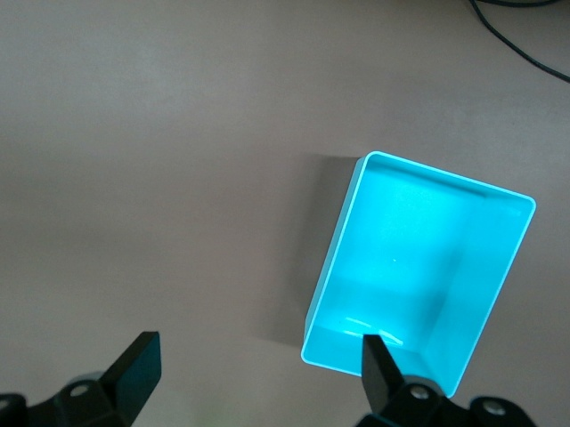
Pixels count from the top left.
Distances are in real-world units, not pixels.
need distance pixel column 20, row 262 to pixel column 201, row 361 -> It's about 360 mm.
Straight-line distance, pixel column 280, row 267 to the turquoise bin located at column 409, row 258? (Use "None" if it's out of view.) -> Just about 217 mm.
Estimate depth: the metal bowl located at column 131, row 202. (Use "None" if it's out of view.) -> None
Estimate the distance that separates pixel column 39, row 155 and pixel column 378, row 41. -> Roughly 566 mm.
